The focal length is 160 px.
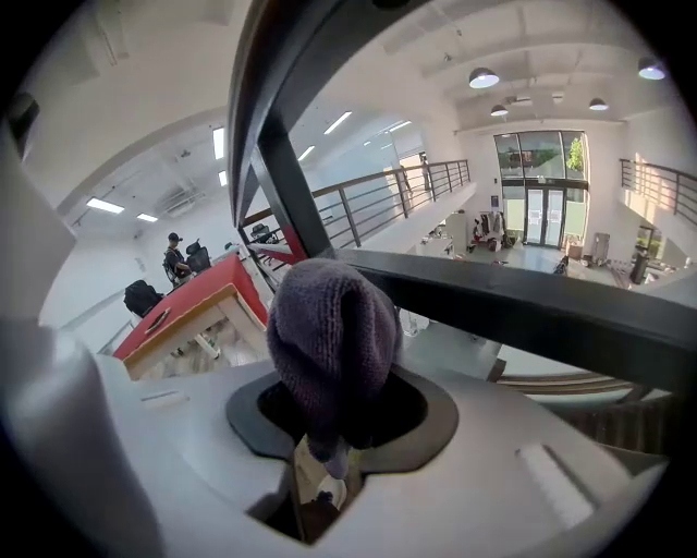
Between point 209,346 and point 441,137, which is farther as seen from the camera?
point 441,137

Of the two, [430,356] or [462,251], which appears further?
[462,251]

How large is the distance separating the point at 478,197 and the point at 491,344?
444.5 centimetres

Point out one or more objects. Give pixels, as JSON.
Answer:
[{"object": "handrail", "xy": [524, 312]}, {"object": "cloth", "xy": [331, 342]}]

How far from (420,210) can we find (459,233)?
12.297ft

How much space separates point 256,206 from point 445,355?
655.0cm

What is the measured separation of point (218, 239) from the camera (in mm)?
4511

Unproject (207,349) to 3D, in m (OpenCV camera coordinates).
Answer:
(-1.084, 0.582, 0.986)

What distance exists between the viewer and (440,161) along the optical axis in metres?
2.898

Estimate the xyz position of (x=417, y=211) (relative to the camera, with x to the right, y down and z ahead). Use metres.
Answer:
(1.132, -1.001, 2.420)

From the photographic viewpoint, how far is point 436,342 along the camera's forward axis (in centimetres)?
269.6

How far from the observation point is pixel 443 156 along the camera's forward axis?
2986mm

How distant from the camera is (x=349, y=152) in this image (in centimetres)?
416.4

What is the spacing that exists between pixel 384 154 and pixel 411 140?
2.620 ft

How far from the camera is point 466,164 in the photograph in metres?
3.827

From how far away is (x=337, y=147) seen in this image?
4.334 m

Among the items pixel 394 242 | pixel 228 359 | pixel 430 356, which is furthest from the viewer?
pixel 430 356

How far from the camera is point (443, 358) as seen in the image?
7.874 ft
